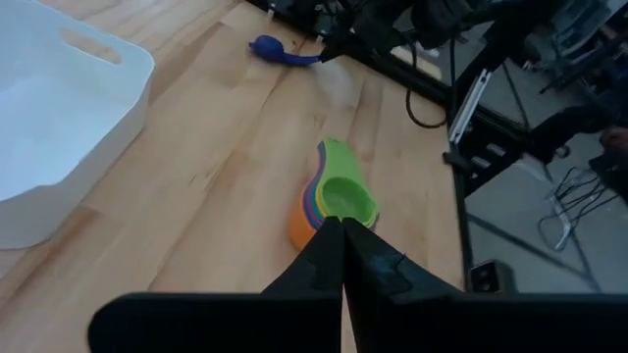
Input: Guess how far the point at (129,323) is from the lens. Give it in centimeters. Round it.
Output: 4 cm
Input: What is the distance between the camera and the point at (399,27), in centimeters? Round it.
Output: 48 cm
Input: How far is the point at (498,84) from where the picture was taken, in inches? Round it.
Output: 136 in
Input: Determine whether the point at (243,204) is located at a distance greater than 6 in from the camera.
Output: Yes
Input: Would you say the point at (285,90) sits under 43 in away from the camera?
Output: Yes
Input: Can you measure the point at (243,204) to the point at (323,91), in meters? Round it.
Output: 0.27 m
